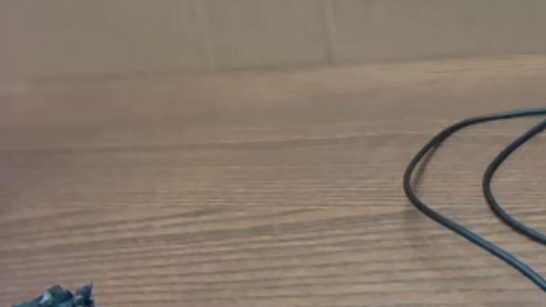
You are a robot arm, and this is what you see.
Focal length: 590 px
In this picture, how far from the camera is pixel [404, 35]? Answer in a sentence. It's about 0.601 m away.
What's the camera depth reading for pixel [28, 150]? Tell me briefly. Estimated at 0.605 m.
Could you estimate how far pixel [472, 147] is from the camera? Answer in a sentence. I'd say 0.448 m.
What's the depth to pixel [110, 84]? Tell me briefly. About 0.712 m from the camera.
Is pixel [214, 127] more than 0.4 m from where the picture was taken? yes
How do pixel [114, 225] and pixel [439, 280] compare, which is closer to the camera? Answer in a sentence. Pixel [439, 280] is in front.
